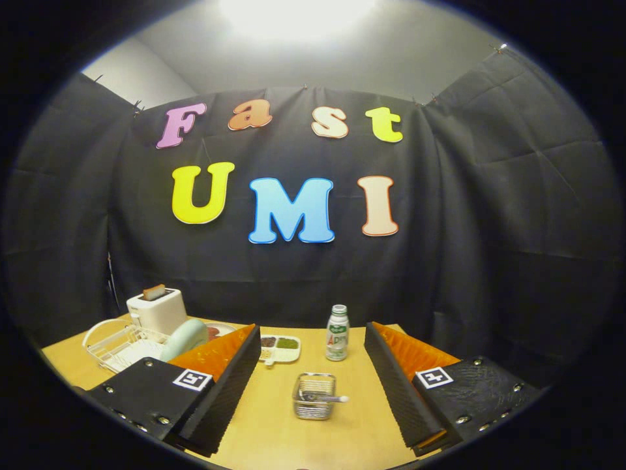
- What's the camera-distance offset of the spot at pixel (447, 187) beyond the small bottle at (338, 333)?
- It's 14.1 inches deeper.
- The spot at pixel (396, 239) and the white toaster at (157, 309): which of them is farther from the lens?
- The spot at pixel (396, 239) is deeper.
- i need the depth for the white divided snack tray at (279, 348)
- Estimated at 22.1 inches.
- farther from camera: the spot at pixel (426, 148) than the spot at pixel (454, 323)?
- Yes.
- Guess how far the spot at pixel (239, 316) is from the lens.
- The depth is 32.1 inches.
